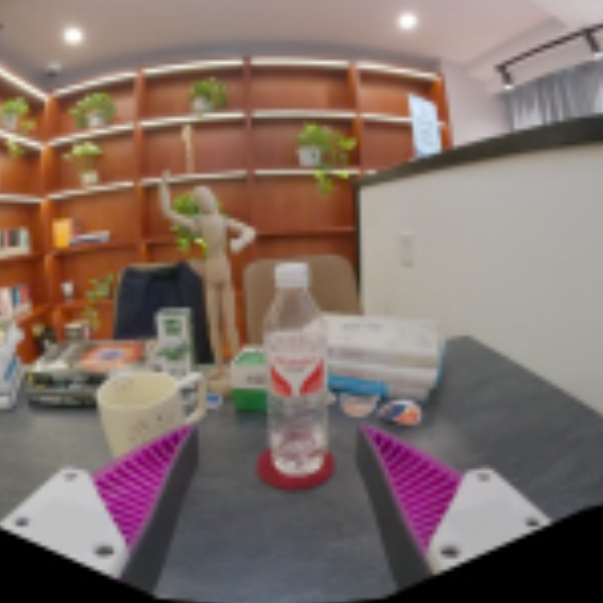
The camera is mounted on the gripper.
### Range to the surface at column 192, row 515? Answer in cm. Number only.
28.9

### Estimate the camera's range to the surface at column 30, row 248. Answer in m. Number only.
2.093

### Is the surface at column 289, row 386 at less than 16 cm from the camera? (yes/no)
no

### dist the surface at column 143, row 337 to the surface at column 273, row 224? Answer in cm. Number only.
162.0

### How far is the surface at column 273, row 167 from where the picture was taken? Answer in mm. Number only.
2432

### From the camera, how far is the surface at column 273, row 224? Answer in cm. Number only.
250.3

